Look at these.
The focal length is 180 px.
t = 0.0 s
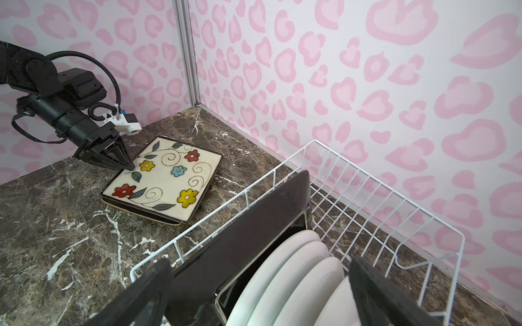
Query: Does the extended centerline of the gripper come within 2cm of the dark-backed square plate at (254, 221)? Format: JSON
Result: {"value": false}
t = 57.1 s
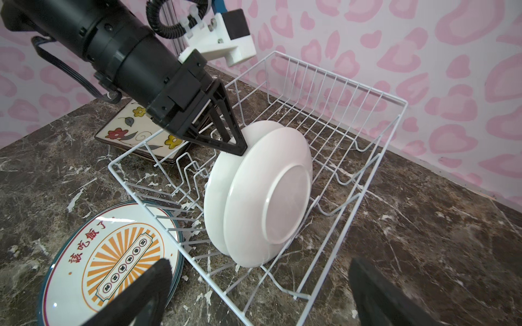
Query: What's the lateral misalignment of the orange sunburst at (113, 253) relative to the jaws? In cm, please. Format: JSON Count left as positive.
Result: {"left_cm": 25}
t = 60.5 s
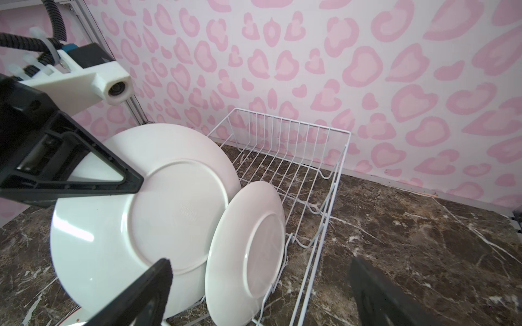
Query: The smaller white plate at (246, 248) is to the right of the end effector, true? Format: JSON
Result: {"value": false}
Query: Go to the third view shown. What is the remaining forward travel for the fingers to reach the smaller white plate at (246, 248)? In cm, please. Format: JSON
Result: {"value_cm": 9}
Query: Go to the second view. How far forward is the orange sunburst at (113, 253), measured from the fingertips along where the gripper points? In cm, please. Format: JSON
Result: {"value_cm": 15}
